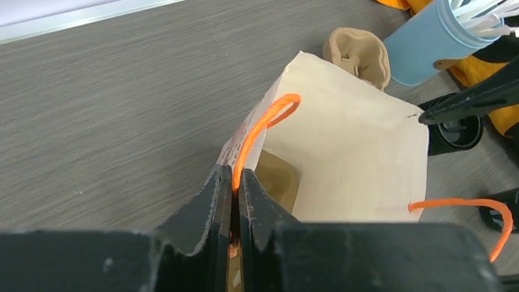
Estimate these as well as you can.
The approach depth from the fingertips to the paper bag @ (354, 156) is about 3.9 in.
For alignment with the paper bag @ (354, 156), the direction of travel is right.
